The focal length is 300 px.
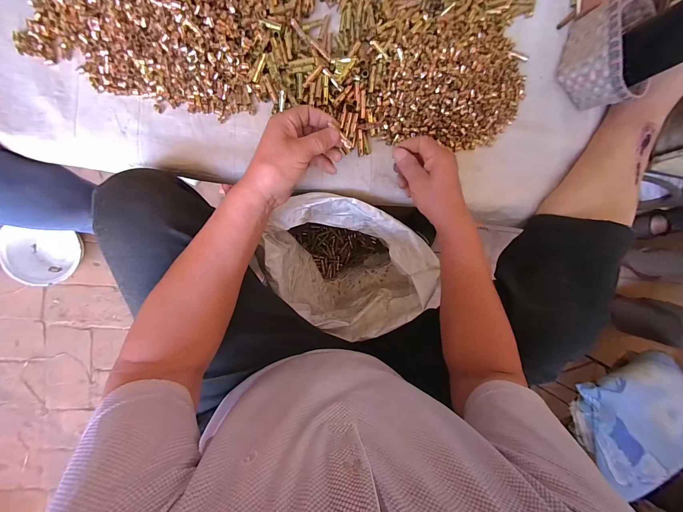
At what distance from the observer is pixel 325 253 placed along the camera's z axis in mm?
822

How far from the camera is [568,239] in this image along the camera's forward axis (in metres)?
0.441

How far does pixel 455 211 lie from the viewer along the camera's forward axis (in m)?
0.399

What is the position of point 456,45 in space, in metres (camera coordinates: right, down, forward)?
(0.174, -0.320, 0.459)

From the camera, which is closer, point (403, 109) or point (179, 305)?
point (179, 305)

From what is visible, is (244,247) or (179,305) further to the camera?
(244,247)

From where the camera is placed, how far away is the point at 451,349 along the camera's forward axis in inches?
17.40

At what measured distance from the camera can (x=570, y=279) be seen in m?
0.441

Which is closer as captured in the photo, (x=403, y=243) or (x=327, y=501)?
(x=327, y=501)

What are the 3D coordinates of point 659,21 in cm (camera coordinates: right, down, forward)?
(44.2, -32.7, 42.0)

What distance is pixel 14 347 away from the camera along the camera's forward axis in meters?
0.781

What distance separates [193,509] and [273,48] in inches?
20.16

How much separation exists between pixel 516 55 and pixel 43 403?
1.324 meters

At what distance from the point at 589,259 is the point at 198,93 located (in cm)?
60.5

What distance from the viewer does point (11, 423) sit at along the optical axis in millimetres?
783

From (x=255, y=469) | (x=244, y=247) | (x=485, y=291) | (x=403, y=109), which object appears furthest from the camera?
(x=403, y=109)

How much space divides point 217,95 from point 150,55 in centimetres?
9.0

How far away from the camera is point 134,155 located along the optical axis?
1.397 feet

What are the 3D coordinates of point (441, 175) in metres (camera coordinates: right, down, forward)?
(0.130, -0.105, 0.395)

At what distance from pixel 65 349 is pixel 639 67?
4.408ft

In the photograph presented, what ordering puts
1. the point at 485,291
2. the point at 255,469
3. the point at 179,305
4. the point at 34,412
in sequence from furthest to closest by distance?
the point at 34,412, the point at 485,291, the point at 179,305, the point at 255,469

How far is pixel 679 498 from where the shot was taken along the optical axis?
3.959 feet

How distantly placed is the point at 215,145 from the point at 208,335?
0.272 metres
